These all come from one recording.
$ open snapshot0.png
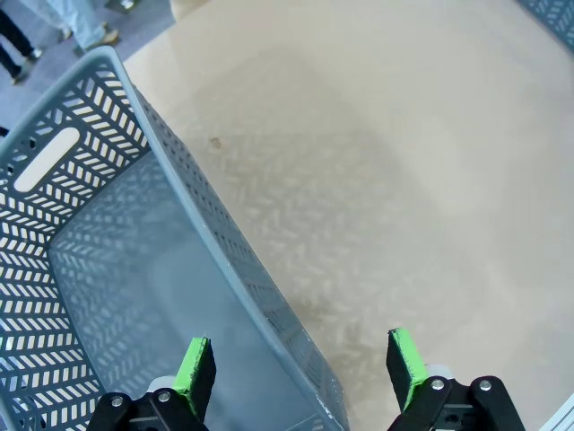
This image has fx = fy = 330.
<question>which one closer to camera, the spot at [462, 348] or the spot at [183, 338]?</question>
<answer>The spot at [462, 348] sits closer.</answer>
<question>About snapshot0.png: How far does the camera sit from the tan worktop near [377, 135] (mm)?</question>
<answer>I'd estimate 259 mm.</answer>
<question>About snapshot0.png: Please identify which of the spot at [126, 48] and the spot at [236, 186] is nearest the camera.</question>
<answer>The spot at [236, 186], it seems.</answer>
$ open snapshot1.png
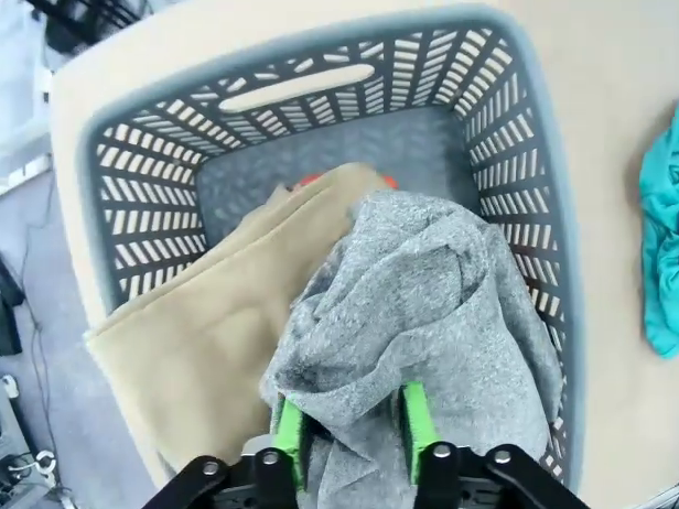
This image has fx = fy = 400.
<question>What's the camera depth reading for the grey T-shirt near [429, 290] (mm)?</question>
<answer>I'd estimate 133 mm.</answer>
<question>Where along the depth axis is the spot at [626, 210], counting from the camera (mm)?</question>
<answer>The camera is 258 mm from the spot at [626, 210].</answer>
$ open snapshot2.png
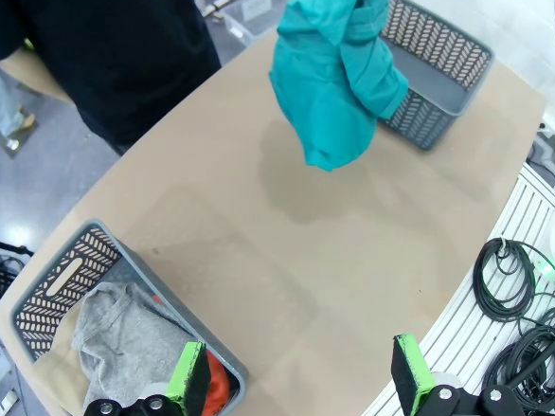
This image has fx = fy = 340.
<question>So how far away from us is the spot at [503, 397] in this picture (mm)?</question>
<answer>The spot at [503, 397] sits about 74 mm away.</answer>
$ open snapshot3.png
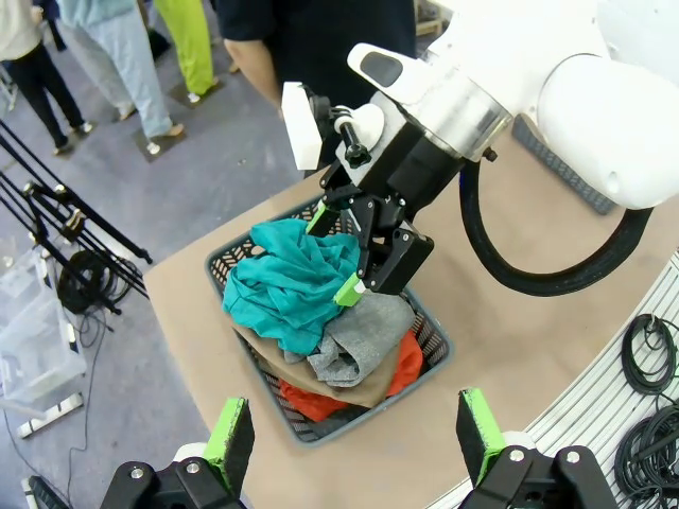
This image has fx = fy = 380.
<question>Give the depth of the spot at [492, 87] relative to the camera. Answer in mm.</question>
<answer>Its depth is about 237 mm.</answer>
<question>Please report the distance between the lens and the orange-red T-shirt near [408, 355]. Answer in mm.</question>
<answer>Maybe 476 mm.</answer>
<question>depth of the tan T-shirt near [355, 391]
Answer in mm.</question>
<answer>Roughly 427 mm from the viewpoint.</answer>
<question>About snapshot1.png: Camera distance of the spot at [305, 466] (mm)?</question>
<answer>Roughly 109 mm from the viewpoint.</answer>
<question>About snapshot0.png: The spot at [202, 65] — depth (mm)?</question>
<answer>About 305 mm.</answer>
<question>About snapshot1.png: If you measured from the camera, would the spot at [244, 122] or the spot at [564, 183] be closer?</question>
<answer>The spot at [564, 183] sits closer.</answer>
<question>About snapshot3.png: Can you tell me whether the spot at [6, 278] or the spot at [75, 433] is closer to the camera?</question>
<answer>The spot at [75, 433].</answer>
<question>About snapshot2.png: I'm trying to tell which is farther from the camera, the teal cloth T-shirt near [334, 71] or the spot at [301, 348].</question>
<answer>The spot at [301, 348] is the farther one.</answer>
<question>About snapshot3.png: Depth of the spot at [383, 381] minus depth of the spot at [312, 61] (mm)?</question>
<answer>Roughly -276 mm.</answer>
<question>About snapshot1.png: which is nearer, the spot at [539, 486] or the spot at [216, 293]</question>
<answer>It's the spot at [539, 486].</answer>
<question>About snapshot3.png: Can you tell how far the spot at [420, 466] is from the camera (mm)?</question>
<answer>Somewhere near 479 mm.</answer>
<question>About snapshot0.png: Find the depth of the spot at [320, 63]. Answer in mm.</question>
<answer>It's about 283 mm away.</answer>
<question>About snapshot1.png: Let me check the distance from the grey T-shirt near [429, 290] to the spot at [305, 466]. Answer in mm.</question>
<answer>It comes to 70 mm.</answer>
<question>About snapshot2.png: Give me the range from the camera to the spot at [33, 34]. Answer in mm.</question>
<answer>418 mm or so.</answer>
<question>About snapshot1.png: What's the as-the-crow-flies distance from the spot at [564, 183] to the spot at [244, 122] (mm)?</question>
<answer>approx 176 mm</answer>
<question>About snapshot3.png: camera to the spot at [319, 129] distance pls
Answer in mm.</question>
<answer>About 261 mm from the camera.</answer>
